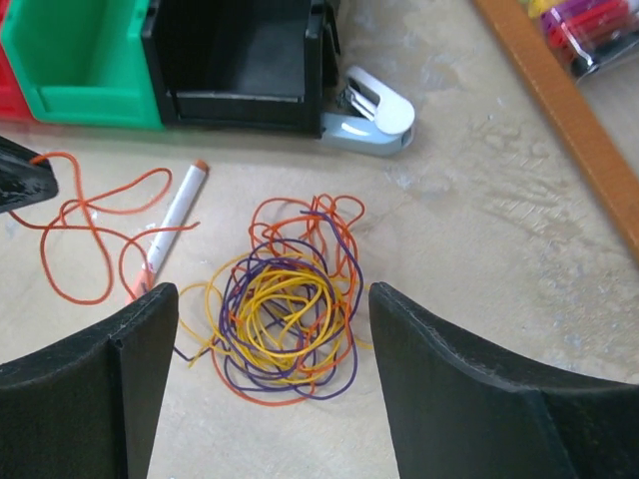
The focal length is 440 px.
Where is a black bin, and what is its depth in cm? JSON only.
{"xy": [241, 54], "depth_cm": 35.3}
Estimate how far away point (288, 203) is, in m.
0.315
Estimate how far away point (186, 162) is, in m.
0.346
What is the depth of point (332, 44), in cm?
27.2
